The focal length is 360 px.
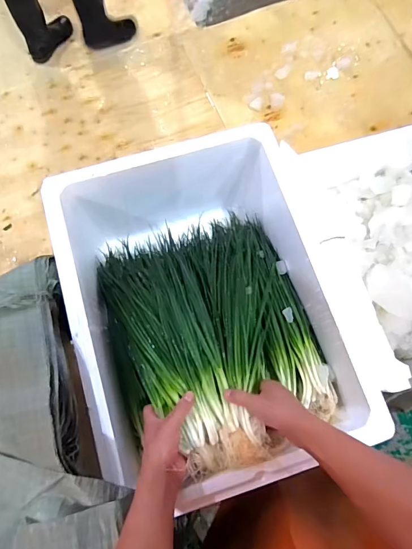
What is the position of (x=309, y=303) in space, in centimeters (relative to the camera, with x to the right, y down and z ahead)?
(19.8, 5.5, 69.2)

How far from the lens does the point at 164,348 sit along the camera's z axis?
0.629 metres

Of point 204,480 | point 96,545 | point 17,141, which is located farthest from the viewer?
point 17,141

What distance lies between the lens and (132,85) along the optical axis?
1633 millimetres

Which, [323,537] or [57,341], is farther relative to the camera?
[57,341]

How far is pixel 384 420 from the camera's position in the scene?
1.875ft

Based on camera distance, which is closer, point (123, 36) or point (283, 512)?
point (283, 512)

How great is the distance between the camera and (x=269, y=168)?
0.690 metres

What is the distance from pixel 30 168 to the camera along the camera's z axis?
5.001ft

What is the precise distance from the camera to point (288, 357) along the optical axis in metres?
0.666

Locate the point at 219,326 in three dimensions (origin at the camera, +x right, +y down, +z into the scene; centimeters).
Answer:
(2.4, 9.2, 64.4)

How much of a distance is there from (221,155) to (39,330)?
48.2 cm

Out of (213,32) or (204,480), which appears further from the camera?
(213,32)

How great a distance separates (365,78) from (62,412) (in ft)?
6.142

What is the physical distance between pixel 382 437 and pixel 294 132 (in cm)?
135.2

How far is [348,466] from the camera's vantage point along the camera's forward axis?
16.55 inches

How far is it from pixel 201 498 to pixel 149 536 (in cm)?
11.9

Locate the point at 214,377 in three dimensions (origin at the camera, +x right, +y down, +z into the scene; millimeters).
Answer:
(14, 171, 600)

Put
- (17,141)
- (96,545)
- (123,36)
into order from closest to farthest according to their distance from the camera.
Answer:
(96,545) → (17,141) → (123,36)

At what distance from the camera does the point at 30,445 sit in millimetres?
497

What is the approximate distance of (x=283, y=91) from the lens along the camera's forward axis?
1.663 meters

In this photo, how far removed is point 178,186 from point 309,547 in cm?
66.0

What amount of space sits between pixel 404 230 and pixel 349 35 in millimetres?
1479
